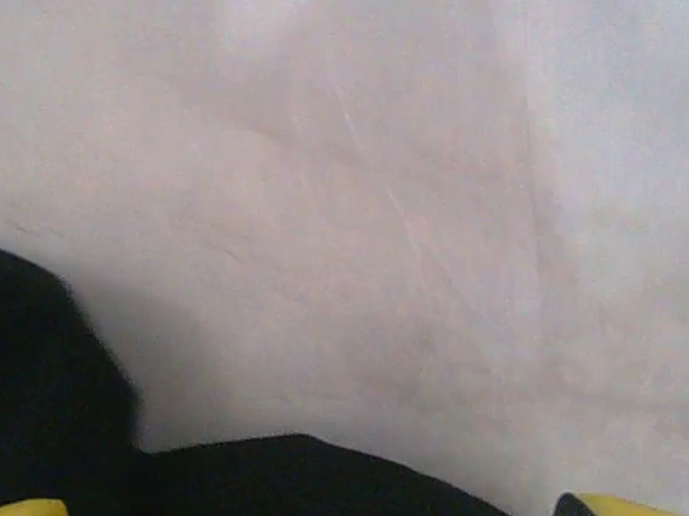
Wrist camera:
Out of point column 382, row 319 and point column 421, row 508, the one further from the camera is point column 382, row 319.
The distance from the camera to point column 109, row 124 is 17.6 cm.
The distance from the camera to point column 330, row 121 is 17.3 cm.
Measured from the camera, point column 250, row 300 is 16.7 cm away.
In this image, the depth of point column 621, row 339 is roughly 16.0 cm.
The segment joining point column 109, row 124 and point column 421, row 508 has a length of 12.3 cm.
The real-world distance between point column 382, row 319 and point column 621, row 339 is approximately 5.5 cm.
